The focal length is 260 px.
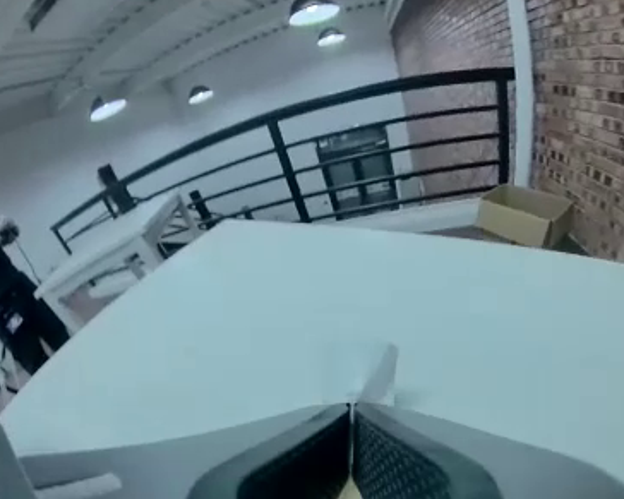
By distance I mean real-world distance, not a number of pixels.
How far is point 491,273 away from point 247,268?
0.867 feet

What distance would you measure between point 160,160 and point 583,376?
2.23 metres

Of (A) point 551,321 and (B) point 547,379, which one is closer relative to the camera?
(B) point 547,379

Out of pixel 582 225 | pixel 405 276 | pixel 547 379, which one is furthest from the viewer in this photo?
pixel 582 225

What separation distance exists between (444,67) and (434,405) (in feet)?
10.89

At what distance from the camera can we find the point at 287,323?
0.21 meters

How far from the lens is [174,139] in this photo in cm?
599.0

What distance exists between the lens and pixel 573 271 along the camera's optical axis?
0.468 ft

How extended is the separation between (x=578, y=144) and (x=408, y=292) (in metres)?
1.42

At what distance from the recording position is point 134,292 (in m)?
0.38

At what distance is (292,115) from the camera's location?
1.47m

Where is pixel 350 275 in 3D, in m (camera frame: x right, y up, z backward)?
(0.036, -0.024, -0.238)

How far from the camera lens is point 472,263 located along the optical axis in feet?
0.64

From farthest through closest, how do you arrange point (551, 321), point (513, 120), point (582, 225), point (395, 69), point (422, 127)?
point (395, 69) → point (422, 127) → point (513, 120) → point (582, 225) → point (551, 321)

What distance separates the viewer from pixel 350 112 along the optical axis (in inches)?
222.54

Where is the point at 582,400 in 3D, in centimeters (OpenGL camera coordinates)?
(13.7, -7.6, -7.6)

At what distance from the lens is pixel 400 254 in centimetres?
24.0

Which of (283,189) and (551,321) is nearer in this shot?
(551,321)

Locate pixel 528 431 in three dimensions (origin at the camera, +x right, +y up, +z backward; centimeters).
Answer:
(10.2, -8.7, -8.0)

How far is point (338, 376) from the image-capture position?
12.4 centimetres

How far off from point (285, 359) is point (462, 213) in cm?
168.1

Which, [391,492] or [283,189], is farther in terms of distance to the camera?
[283,189]

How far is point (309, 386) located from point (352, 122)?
6464 mm
